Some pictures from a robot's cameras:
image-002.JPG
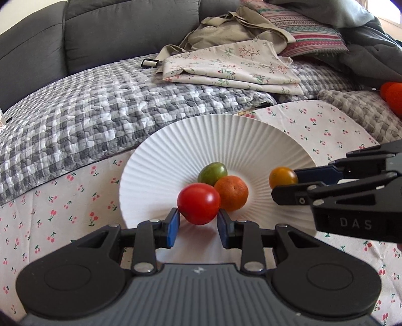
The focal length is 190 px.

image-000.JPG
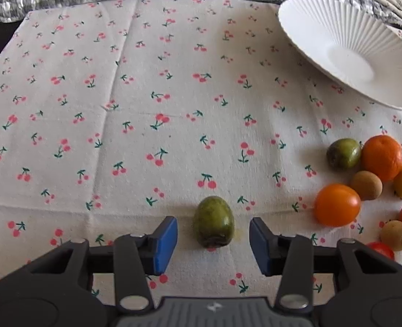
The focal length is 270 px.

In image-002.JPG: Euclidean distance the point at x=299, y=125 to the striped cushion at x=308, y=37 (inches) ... 15.1
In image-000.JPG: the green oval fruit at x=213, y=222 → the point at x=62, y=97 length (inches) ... 7.5
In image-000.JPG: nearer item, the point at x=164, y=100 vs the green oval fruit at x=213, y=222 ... green oval fruit at x=213, y=222
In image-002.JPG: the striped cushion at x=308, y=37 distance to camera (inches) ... 15.8
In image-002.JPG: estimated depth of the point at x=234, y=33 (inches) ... 18.4
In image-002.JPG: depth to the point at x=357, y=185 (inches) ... 3.4
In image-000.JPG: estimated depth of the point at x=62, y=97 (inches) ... 9.4
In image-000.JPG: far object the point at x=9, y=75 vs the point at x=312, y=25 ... point at x=312, y=25
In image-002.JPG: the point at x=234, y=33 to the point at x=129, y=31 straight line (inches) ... 15.3
